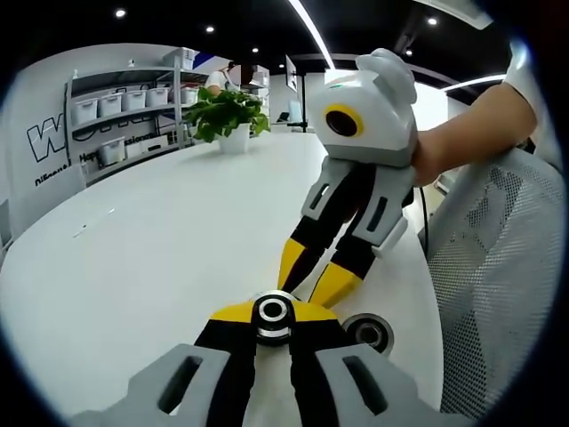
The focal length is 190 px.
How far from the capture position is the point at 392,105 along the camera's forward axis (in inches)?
3.24

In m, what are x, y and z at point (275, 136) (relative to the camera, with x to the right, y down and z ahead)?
(-0.046, -0.633, 1.389)

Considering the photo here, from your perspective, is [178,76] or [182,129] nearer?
[178,76]

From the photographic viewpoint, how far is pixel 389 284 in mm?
156

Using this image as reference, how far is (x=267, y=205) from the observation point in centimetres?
30.5

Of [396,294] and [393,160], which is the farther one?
[396,294]

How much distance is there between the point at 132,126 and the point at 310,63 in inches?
202.57

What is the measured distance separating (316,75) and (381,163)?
6.213 m

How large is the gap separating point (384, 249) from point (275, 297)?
0.278ft

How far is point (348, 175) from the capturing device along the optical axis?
145 millimetres

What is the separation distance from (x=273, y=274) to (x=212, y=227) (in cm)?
12.3

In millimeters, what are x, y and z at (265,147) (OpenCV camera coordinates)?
(-76, -339, 870)

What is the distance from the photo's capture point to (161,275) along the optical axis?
0.166 m

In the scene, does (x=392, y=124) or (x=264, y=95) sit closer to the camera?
(x=392, y=124)

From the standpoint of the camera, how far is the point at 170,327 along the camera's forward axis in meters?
0.115

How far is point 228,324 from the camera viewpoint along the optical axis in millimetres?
80

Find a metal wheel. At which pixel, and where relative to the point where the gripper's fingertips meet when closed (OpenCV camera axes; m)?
(273, 311), offset (-0.009, 0.010, 0.008)

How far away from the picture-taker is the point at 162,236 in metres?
0.228
